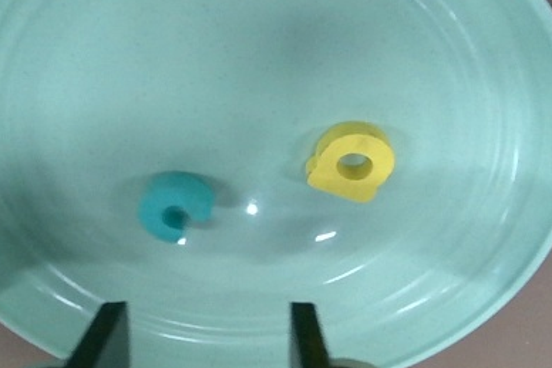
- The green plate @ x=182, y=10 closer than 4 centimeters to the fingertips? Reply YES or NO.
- NO
